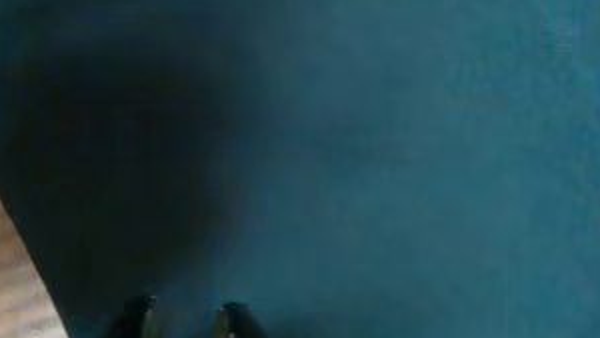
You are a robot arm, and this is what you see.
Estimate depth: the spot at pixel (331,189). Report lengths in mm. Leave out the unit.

117

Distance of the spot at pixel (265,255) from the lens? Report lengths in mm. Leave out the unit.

117

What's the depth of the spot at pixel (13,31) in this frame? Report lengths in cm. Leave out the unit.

10.5

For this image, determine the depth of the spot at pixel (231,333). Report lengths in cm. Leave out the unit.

8.2

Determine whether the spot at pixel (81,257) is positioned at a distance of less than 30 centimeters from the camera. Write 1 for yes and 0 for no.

1

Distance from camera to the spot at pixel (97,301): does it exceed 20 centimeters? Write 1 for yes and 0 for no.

0

